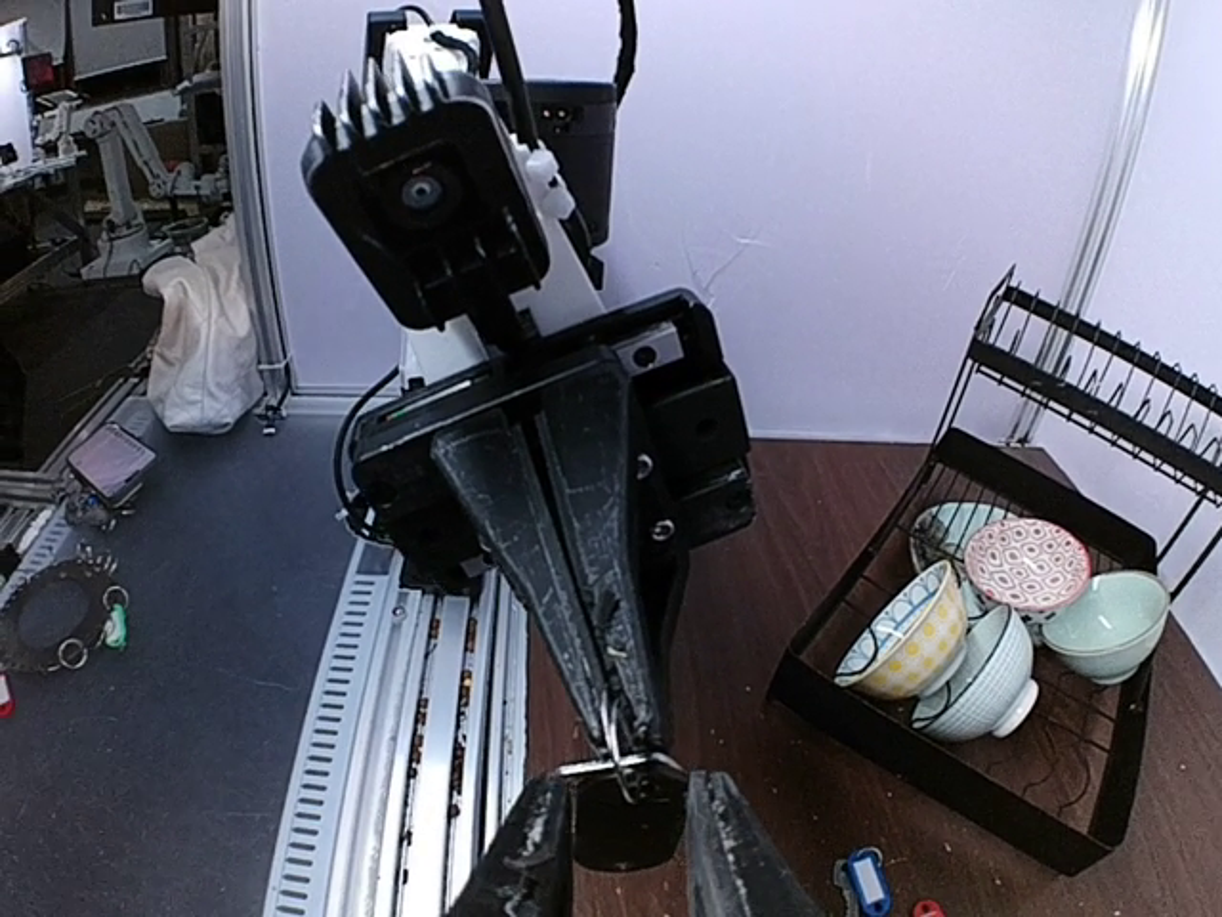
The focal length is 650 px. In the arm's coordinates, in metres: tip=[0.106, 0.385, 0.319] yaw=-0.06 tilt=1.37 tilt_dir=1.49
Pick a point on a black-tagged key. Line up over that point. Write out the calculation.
Black-tagged key: pixel (621, 826)
Spot straight below the gripper: (618, 845)
Offset right in the image ≈ 0.000 m
Offset up in the image ≈ 0.003 m
Image right, in the arm's axes = (cos(yaw), sin(yaw)) = (cos(-0.06), sin(-0.06)) = (0.998, -0.060)
Image up, in the arm's axes = (-sin(yaw), cos(yaw)) = (0.060, 0.998)
Move = offset right × image right + offset up × image up = 0.000 × (0.998, -0.060) + 0.003 × (0.060, 0.998) = (0.000, 0.003) m
Target = tip + move = (0.106, 0.385) + (0.000, 0.003) = (0.106, 0.388) m
Length of the move = √(0.000² + 0.003²) = 0.003 m
Already lined up (within 0.02 m)? 0.003 < 0.02, so yes
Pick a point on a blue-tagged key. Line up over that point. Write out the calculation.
Blue-tagged key: pixel (865, 887)
Spot straight below the gripper: (618, 845)
Offset right in the image ≈ 0.180 m
Offset up in the image ≈ 0.066 m, ignoring height (the point only appears below the landing spot because of the viewpoint)
Image right, in the arm's axes = (cos(yaw), sin(yaw)) = (cos(-0.06), sin(-0.06)) = (0.998, -0.060)
Image up, in the arm's axes = (-sin(yaw), cos(yaw)) = (0.060, 0.998)
Move = offset right × image right + offset up × image up = 0.180 × (0.998, -0.060) + 0.066 × (0.060, 0.998) = (0.184, 0.055) m
Target = tip + move = (0.106, 0.385) + (0.184, 0.055) = (0.290, 0.440) m
Length of the move = √(0.184² + 0.055²) = 0.192 m
Already lined up (within 0.02 m)? 0.192 ≥ 0.02, so no
